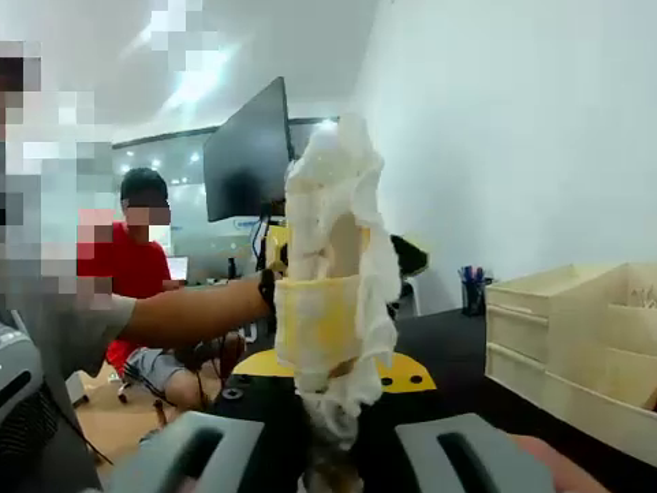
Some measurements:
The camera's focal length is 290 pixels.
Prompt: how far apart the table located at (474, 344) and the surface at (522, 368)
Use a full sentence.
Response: A string stretched from the table located at (474, 344) to the surface at (522, 368) would measure 23.9 cm.

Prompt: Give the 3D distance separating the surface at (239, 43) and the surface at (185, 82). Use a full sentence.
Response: Between the surface at (239, 43) and the surface at (185, 82), the distance is 64.5 cm.

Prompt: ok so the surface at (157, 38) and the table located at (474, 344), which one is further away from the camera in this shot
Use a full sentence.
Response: Ranking the surface at (157, 38) and the table located at (474, 344) by depth, the farther comes out as the surface at (157, 38).

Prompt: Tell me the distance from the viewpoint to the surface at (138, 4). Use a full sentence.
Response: The z-distance from the camera to the surface at (138, 4) is 93.8 cm.

